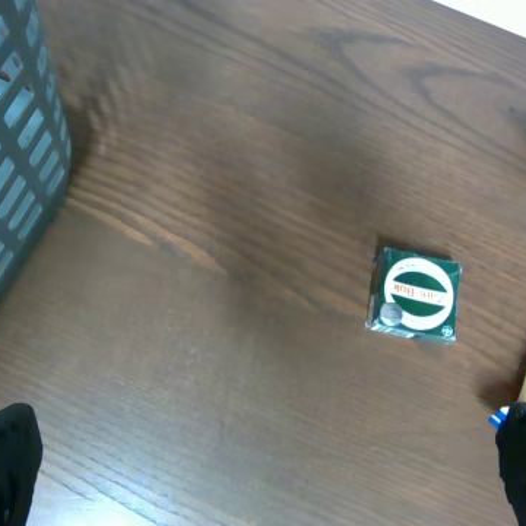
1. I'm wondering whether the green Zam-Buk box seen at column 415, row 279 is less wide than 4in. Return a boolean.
true
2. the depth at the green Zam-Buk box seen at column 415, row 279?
14.4in
